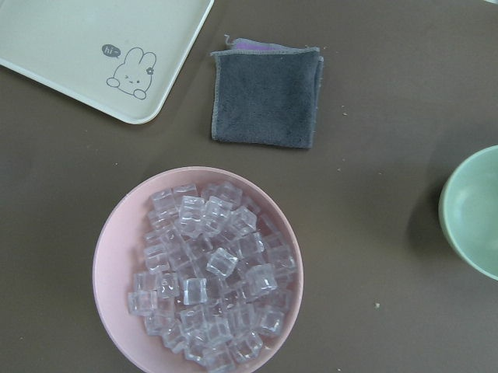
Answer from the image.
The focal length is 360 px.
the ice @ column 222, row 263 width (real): 2.7 cm
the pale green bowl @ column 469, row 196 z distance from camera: 39.3 cm
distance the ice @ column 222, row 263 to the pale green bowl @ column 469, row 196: 27.9 cm
